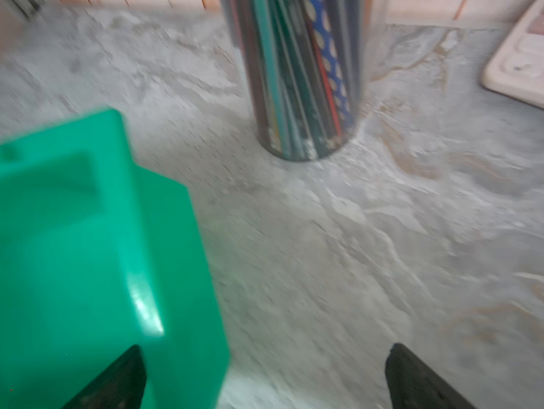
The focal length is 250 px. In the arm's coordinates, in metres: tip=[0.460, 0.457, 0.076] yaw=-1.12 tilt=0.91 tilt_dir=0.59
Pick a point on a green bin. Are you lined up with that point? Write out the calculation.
Green bin: pixel (69, 269)
Spot straight below the gripper: (288, 354)
Offset right in the picture: about -0.127 m
Offset up in the picture: about 0.041 m
Picture right, in the arm's axes = (cos(yaw), sin(yaw)) = (cos(-1.12), sin(-1.12)) = (0.436, -0.900)
Picture up, in the arm's axes = (-sin(yaw), cos(yaw)) = (0.900, 0.436)
Move = offset right * picture right + offset up * picture up = -0.127 * (0.436, -0.900) + 0.041 * (0.900, 0.436) = (-0.018, 0.132) m
Goal = tip + move = (0.460, 0.457) + (-0.018, 0.132) = (0.442, 0.589) m
Length of the move = sqrt((-0.018)^2 + 0.132^2) = 0.133 m
Lined up (within 0.02 m)? 0.133 >= 0.02, so no
